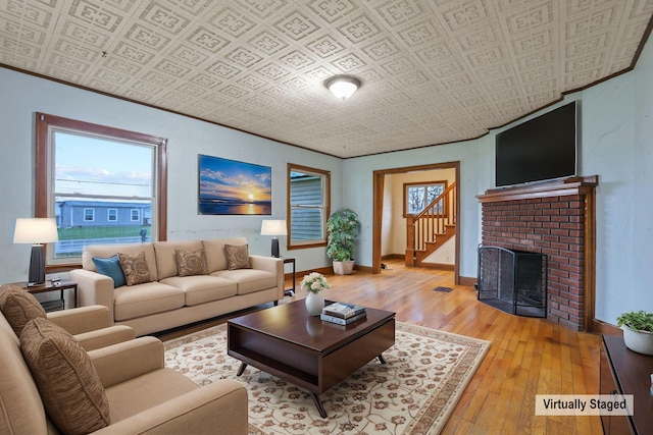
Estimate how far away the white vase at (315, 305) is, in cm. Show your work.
Edges: (313, 292), (313, 316)
True size ≈ 19.6 cm
Size in the image = 316 - 292 = 24 px
Focal length ≈ 320 px
Distance = focal length × true size / size in the image = 320 × 19.6 / 24 = 261.3 cm
